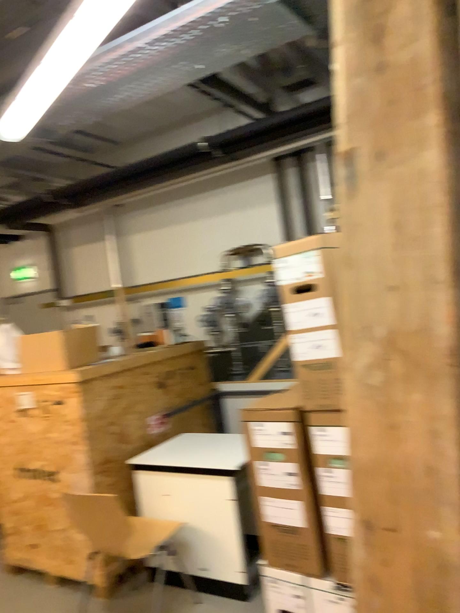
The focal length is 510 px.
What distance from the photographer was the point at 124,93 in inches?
111

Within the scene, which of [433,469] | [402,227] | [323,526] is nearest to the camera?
[433,469]

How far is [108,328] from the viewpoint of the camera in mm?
3406

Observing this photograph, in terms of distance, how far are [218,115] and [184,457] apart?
2374mm

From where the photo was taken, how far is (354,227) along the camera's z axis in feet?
3.68

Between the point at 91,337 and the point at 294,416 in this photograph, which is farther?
the point at 91,337

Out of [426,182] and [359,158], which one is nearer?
[426,182]

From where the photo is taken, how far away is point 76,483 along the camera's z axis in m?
3.25

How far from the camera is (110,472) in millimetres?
3260

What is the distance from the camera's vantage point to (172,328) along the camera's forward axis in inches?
178

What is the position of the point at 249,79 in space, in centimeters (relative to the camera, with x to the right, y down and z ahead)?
(12, -135, 310)

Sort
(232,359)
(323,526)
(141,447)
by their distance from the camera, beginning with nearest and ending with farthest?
(323,526), (141,447), (232,359)

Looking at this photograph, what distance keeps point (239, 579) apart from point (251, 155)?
289 centimetres

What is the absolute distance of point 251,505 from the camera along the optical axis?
2.49 metres

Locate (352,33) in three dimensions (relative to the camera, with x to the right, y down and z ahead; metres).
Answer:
(0.27, -0.58, 1.10)

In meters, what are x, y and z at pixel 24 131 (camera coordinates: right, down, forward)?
(-1.19, -0.98, 2.96)

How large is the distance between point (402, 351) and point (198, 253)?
3.96 m

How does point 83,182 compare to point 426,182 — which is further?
point 83,182

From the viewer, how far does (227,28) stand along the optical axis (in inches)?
88.5

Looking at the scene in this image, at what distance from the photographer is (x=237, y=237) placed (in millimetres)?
4785

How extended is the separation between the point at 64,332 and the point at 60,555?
1384 millimetres

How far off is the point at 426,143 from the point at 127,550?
2.51 meters

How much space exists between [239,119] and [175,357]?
1.77 metres
